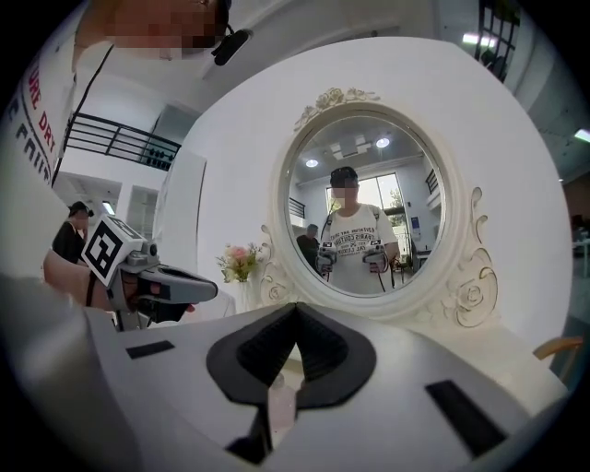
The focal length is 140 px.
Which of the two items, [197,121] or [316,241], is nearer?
[316,241]

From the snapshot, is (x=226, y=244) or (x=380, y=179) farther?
(x=226, y=244)

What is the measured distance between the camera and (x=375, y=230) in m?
0.33

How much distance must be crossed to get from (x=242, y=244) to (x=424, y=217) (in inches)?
24.41

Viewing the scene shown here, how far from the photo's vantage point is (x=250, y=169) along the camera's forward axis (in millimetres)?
599

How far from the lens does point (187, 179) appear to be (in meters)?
0.89

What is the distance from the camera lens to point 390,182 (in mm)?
320

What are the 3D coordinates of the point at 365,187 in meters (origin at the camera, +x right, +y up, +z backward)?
(0.193, 0.130, -0.357)

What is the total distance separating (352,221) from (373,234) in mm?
67

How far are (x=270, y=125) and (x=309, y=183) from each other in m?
0.40

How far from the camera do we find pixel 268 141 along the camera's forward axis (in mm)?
551

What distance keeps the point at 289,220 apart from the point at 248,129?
666 mm

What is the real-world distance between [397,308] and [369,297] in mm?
77

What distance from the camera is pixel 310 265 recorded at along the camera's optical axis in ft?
1.33

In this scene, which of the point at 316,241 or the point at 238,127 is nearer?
the point at 316,241

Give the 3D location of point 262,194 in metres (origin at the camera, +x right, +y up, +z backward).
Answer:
(-0.134, 0.153, -0.524)

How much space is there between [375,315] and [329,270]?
0.540 ft

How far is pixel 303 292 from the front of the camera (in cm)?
37.2

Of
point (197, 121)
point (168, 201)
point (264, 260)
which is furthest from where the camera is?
point (197, 121)

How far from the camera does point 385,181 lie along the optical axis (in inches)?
12.87

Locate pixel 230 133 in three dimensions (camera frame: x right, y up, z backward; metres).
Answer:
(-0.474, 0.729, -0.822)

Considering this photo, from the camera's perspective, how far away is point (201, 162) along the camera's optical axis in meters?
0.99

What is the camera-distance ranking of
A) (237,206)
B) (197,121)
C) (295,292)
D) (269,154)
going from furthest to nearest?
1. (197,121)
2. (237,206)
3. (269,154)
4. (295,292)
